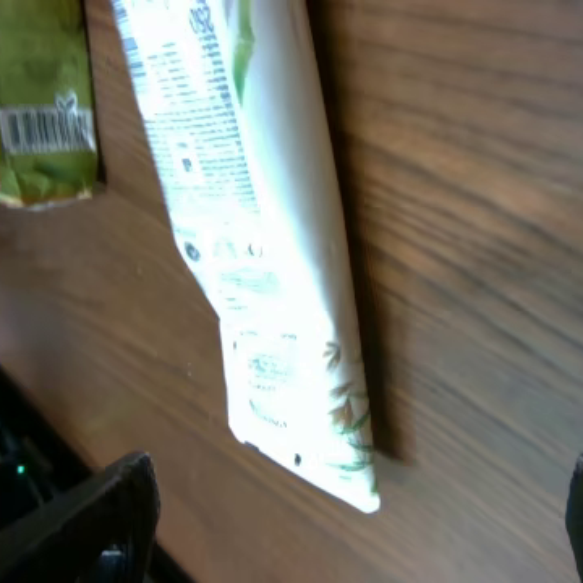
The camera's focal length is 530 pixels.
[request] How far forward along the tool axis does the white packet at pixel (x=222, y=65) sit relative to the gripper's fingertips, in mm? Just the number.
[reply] 79
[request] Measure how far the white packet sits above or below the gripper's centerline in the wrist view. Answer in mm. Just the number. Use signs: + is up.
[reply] +67
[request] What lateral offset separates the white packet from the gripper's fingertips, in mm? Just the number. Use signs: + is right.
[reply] -37
